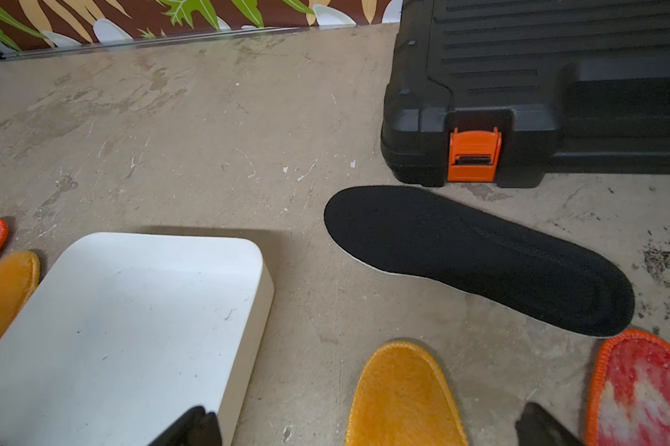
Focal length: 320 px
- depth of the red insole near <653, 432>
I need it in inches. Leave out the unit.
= 7.5
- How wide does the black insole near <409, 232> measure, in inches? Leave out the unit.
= 2.5
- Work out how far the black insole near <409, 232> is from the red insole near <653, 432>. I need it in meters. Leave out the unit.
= 0.192
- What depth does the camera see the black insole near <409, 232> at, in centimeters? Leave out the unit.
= 27.4
